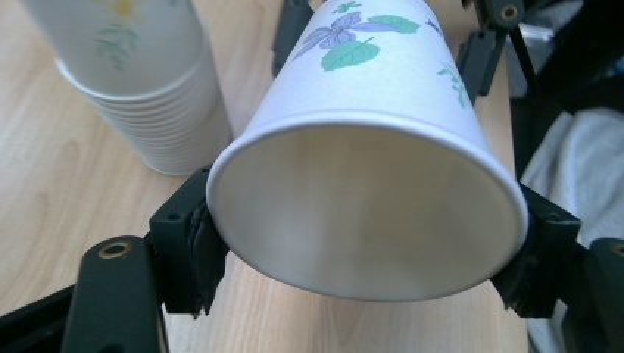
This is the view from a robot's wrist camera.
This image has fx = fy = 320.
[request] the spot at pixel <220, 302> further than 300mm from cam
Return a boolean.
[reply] false
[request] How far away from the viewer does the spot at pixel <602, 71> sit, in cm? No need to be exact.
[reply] 36cm
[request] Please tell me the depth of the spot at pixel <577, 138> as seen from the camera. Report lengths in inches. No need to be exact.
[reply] 11in
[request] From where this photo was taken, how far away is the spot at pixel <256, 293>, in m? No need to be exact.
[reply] 0.21m
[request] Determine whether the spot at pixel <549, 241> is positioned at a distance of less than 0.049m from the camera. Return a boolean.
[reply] false
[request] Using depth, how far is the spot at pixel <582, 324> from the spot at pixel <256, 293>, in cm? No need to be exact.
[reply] 18cm
